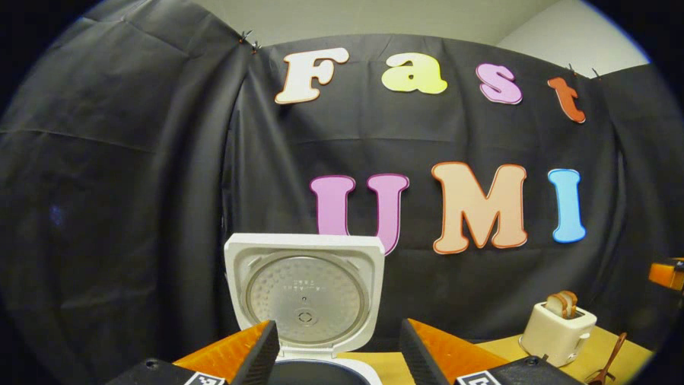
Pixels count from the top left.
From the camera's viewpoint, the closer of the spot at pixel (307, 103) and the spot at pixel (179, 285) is the spot at pixel (179, 285).
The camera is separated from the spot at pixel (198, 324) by 21 in.
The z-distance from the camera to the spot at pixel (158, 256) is 18 in.
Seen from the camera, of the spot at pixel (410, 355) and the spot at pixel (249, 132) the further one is the spot at pixel (249, 132).
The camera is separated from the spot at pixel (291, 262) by 12 in.
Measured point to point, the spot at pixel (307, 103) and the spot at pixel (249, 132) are 9 in apart.
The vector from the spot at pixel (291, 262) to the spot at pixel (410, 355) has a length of 9 in.
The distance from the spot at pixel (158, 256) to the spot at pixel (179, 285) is 5 in.
